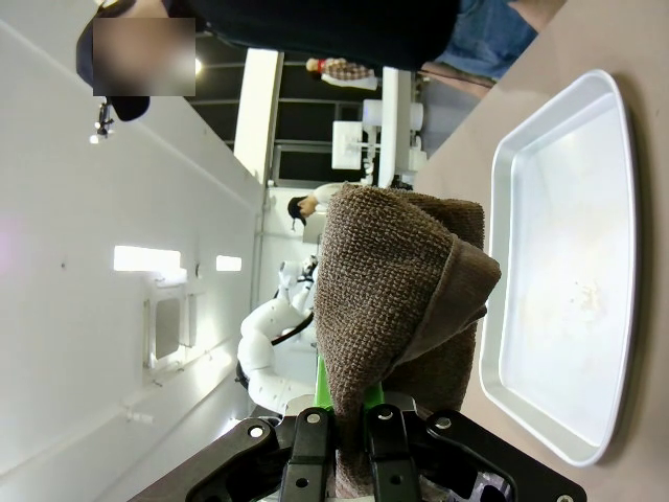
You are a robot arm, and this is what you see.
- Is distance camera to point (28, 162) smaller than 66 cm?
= no
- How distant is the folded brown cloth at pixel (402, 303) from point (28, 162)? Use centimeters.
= 216.1
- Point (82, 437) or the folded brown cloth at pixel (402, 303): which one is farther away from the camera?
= point (82, 437)
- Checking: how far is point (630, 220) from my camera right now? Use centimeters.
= 22.6
